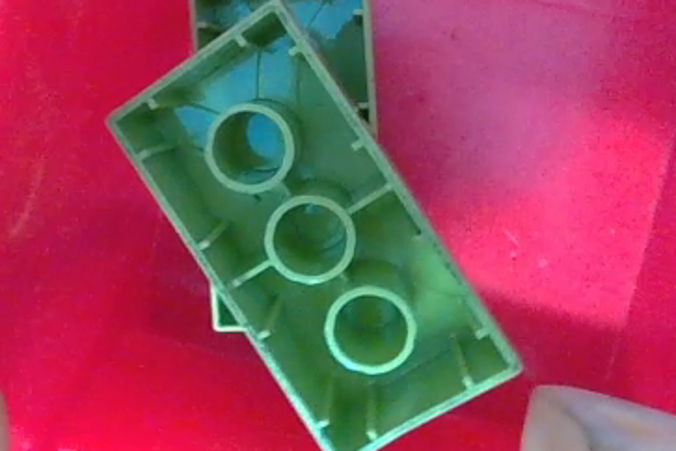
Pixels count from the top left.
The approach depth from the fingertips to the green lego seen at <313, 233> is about 2.9 centimeters.
